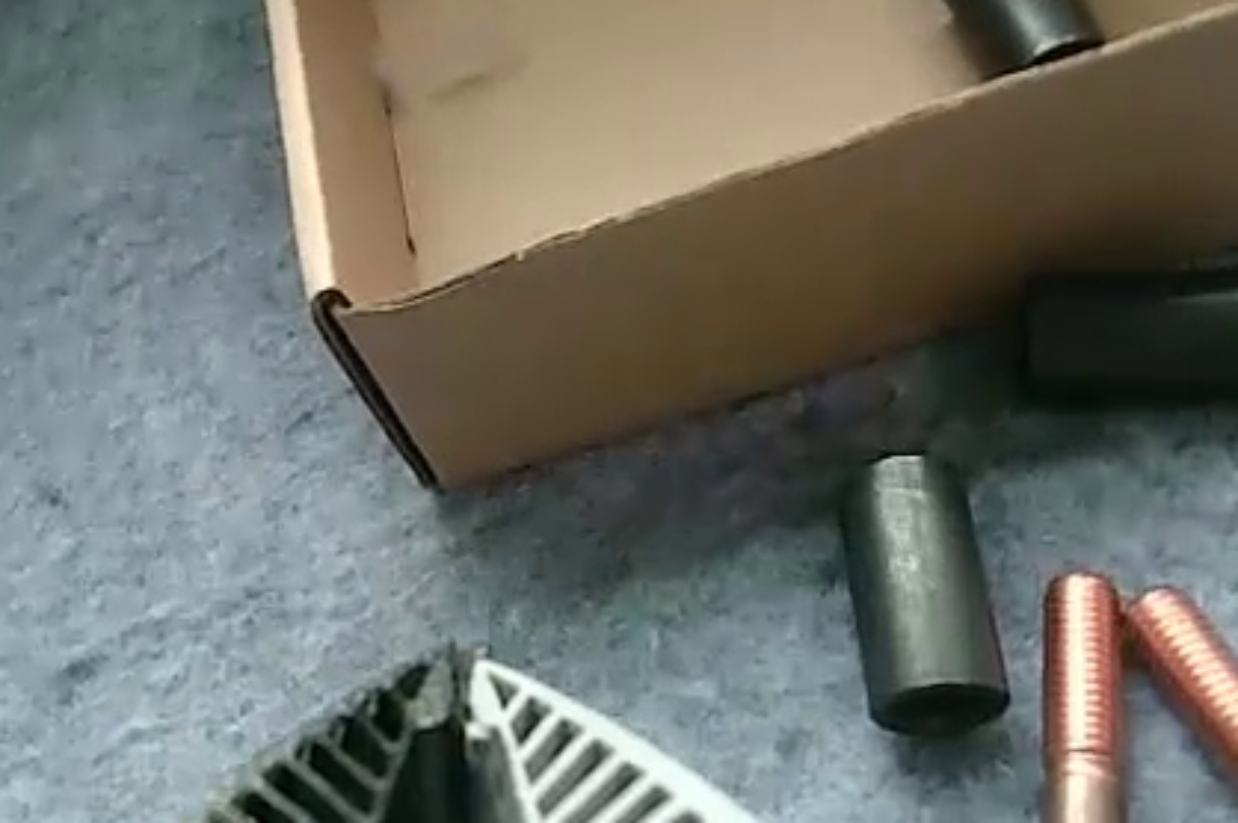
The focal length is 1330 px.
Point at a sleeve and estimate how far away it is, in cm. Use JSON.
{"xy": [922, 590], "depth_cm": 17.3}
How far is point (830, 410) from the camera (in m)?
0.21
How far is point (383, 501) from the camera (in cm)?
22.2
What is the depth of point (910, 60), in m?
0.24
